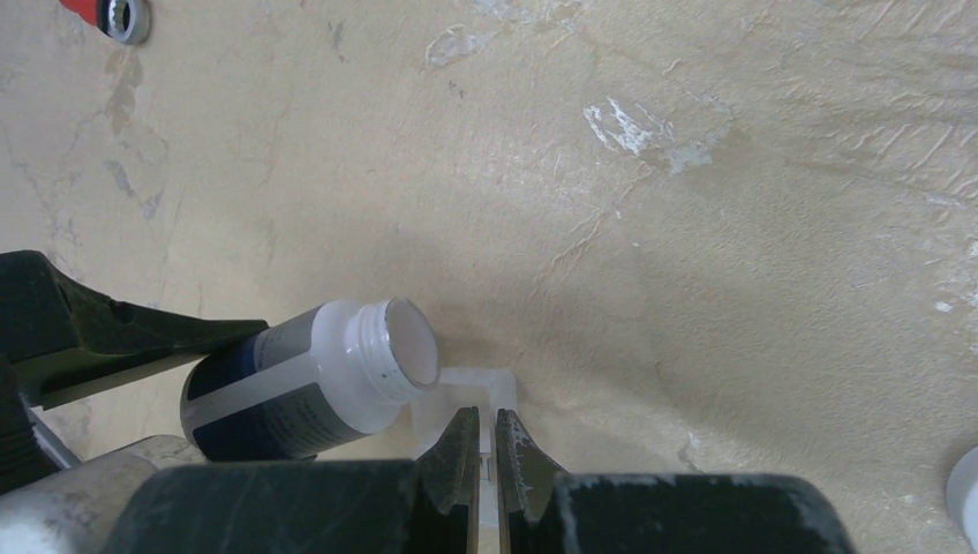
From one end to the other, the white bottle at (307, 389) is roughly 9.3 centimetres.
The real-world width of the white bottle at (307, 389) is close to 4.6 centimetres.
